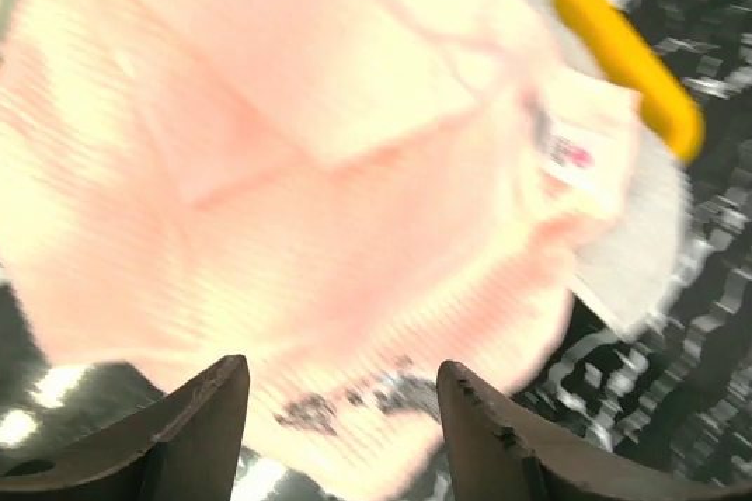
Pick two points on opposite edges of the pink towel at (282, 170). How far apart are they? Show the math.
Physical span ~ 26.4 cm
Opposite edges: (5, 41), (569, 303)
Span in pixels = sqrt((569 - 5)**2 + (303 - 41)**2) = 622 px
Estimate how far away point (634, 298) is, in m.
0.261
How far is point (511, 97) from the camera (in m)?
0.223
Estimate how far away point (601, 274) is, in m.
0.254
